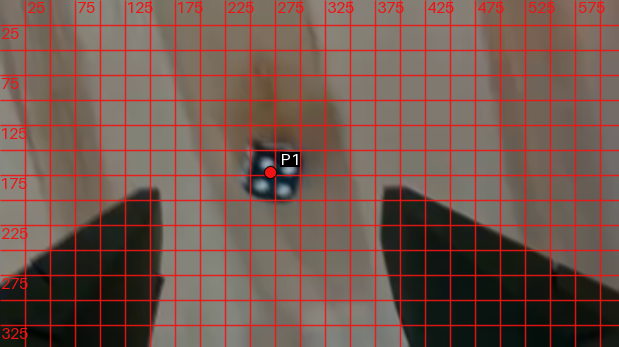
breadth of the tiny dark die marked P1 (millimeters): 15
